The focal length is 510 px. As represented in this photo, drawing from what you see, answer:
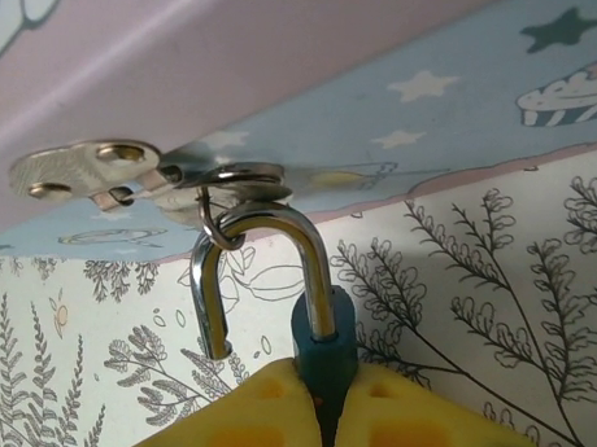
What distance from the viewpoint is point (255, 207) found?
0.255 ft

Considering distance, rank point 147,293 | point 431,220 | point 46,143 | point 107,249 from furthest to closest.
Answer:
point 147,293 > point 107,249 > point 431,220 > point 46,143

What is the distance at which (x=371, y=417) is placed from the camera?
7.3 centimetres

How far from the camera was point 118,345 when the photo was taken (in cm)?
16.7

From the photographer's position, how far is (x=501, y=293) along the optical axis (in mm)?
89

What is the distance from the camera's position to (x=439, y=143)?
7.2 cm

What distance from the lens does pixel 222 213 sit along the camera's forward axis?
79 millimetres

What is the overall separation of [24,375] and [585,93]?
0.730ft

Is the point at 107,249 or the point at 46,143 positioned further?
the point at 107,249

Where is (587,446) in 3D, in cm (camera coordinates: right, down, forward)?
(4.5, 3.5, 7.8)

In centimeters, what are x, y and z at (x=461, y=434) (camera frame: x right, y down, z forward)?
(2.1, 2.8, 6.7)

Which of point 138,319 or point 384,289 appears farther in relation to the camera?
point 138,319

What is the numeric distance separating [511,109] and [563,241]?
33 mm

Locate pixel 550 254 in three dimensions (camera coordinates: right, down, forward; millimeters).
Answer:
(43, 5, 85)

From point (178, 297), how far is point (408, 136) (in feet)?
0.332

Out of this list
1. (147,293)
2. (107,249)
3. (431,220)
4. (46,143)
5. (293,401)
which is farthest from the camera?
(147,293)

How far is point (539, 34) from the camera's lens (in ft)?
0.152

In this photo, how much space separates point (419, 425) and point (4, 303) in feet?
0.710

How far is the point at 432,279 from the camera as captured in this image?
0.098 metres

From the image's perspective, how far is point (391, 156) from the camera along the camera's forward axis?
0.075 meters

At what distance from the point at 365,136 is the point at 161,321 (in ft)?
0.356

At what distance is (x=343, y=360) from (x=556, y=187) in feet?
0.154

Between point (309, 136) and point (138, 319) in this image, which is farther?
point (138, 319)
